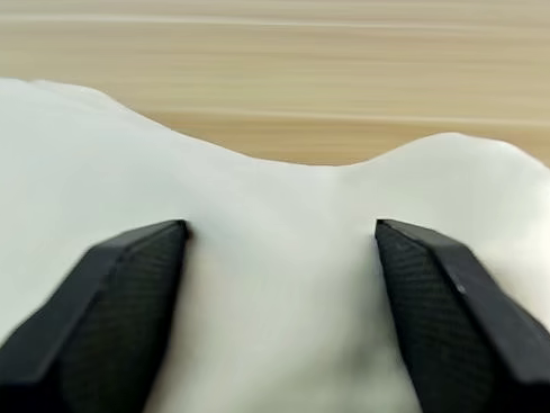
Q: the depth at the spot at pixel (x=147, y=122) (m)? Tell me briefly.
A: 0.128 m, roughly.
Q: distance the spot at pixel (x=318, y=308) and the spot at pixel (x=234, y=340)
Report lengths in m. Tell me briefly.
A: The distance is about 0.022 m.
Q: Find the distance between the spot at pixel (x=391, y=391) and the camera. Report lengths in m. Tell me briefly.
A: The depth is 0.078 m.
